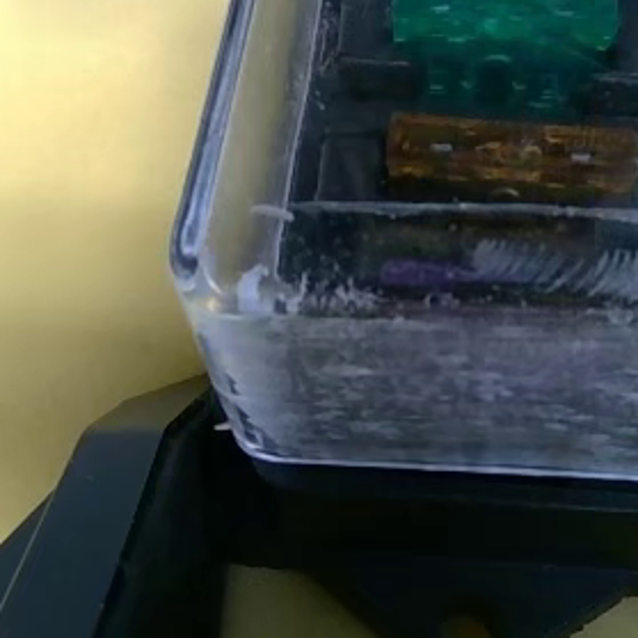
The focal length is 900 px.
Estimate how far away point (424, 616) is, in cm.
7.6
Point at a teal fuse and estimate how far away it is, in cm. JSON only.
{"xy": [495, 44], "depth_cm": 7.7}
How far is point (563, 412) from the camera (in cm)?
6.3
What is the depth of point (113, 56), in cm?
12.8
